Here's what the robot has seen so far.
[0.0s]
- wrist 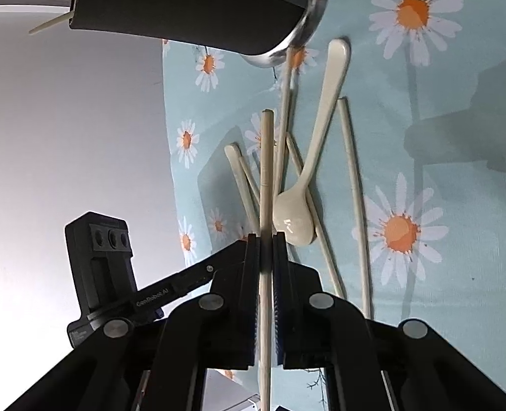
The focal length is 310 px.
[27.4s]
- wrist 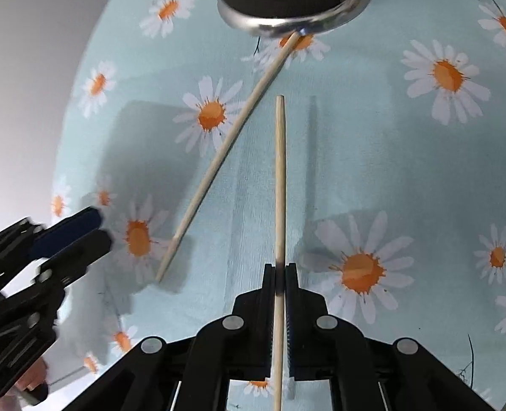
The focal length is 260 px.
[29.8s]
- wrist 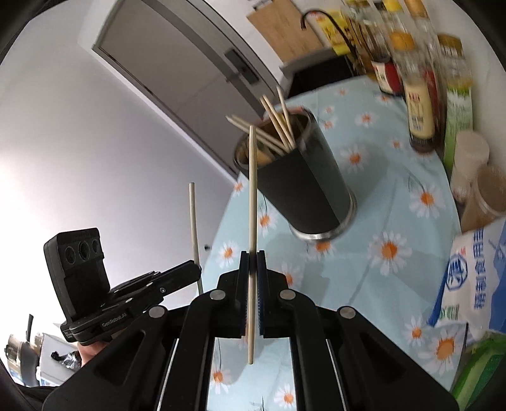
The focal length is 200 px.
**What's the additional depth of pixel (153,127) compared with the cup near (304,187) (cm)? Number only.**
118.4

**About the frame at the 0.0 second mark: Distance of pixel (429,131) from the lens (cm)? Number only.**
14.5

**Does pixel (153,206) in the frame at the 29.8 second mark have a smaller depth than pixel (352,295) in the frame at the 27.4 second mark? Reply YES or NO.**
NO

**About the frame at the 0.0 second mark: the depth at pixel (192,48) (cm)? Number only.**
33.9

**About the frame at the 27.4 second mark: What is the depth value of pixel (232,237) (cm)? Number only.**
15.8

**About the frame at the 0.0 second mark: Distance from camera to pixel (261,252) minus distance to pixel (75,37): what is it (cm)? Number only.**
-110.3

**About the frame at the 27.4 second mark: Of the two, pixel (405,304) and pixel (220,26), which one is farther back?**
pixel (220,26)

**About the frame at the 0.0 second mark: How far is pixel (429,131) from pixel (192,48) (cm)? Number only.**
30.5

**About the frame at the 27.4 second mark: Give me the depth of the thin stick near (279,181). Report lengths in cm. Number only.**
14.3

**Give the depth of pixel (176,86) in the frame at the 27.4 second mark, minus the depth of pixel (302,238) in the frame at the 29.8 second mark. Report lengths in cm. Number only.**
-12.3

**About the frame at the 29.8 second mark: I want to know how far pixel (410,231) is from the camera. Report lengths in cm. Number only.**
19.3

